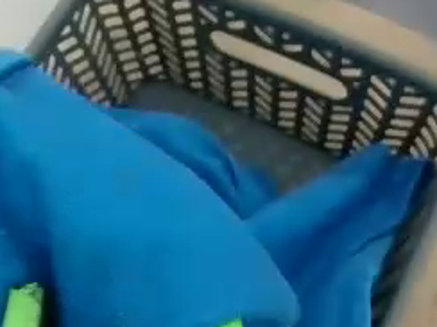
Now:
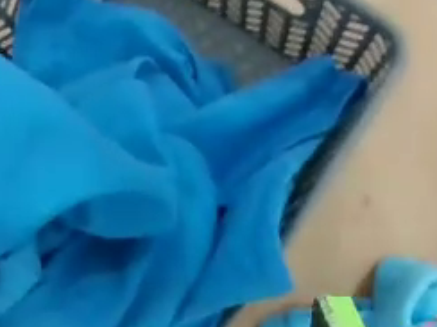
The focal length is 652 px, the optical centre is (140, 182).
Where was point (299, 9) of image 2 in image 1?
[342, 92]
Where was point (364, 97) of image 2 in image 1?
[435, 179]
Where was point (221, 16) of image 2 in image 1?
[249, 116]
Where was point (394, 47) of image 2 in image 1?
out of view
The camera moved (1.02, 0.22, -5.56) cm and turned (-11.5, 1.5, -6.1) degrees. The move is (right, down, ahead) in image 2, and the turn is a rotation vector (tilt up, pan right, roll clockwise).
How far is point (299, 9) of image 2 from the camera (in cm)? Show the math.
Match in image 1: (342, 92)
Lens distortion: too large to triangulate
Depth by eye ~ 37.9 cm
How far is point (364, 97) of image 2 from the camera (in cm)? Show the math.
Match in image 1: (435, 179)
Lens distortion: too large to triangulate
Depth by eye ~ 34.2 cm
